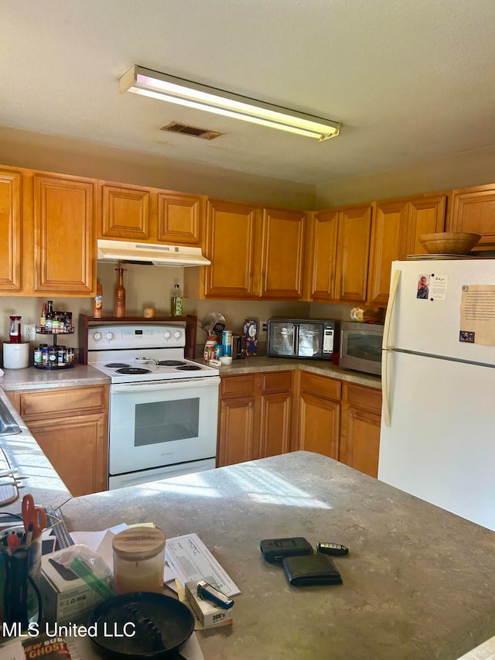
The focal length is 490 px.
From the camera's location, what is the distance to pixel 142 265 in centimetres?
368

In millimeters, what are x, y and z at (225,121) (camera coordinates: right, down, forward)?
(-126, -1193, 2820)

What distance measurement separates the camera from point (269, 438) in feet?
12.5

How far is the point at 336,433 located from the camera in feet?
11.6

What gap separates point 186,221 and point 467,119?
1.88 metres

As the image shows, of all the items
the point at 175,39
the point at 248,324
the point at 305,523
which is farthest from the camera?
the point at 248,324

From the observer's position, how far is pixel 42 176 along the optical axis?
9.88ft

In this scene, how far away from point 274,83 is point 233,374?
194 centimetres

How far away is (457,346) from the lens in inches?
100.0

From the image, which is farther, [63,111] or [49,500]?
[63,111]

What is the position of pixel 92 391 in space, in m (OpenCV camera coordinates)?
(-0.95, 0.37, 3.01)

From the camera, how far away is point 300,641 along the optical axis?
0.85 metres

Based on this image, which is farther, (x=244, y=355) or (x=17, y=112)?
(x=244, y=355)

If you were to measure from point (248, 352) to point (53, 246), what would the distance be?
1777 mm

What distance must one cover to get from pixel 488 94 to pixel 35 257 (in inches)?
103

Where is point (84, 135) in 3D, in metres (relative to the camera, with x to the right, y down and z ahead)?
(-1.07, -1.29, 3.26)

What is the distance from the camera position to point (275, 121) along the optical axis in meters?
2.66

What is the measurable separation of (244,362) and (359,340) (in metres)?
0.90

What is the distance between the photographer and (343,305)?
4211 mm

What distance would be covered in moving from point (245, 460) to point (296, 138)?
2262 mm

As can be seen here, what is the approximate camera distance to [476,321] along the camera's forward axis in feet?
8.00

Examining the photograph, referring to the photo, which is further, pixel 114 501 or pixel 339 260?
pixel 339 260

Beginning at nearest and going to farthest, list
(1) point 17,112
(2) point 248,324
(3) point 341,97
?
1. (3) point 341,97
2. (1) point 17,112
3. (2) point 248,324
